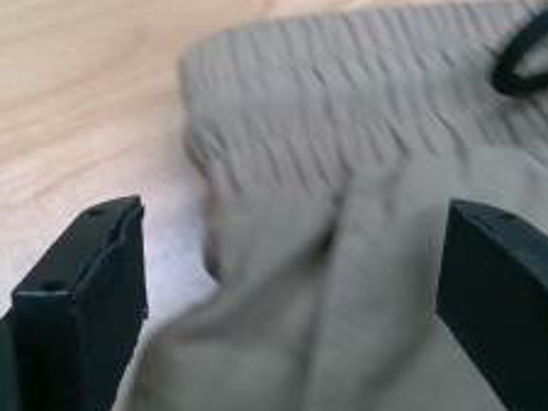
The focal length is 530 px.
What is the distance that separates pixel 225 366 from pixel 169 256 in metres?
0.040

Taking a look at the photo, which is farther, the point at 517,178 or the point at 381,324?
the point at 517,178

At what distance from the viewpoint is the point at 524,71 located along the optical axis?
0.476ft

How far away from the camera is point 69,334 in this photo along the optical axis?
0.067m

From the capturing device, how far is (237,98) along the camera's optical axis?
0.135m

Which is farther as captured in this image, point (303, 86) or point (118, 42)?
point (118, 42)

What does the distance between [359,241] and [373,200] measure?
0.013 m

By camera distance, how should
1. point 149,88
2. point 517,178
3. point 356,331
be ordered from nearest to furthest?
point 356,331 < point 517,178 < point 149,88

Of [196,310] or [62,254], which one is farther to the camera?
[196,310]

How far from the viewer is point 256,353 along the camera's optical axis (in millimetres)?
101

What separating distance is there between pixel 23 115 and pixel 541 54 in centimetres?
14.8

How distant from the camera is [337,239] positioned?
0.118 meters

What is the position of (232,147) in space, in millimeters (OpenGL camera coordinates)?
(-10, 14, -130)

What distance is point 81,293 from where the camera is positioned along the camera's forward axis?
6.8 centimetres

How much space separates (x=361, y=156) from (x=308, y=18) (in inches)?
1.90

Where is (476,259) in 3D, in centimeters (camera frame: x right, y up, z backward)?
(3.3, -0.9, -8.9)

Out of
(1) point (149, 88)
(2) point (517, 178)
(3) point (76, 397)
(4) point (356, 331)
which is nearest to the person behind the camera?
(3) point (76, 397)

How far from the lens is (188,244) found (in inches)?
5.06

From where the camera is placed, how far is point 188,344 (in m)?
0.099

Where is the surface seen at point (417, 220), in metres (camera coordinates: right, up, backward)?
(0.032, -0.003, -0.122)

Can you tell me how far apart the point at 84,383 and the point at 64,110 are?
0.342ft

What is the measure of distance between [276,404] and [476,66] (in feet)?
0.359

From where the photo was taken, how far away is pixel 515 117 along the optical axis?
149mm
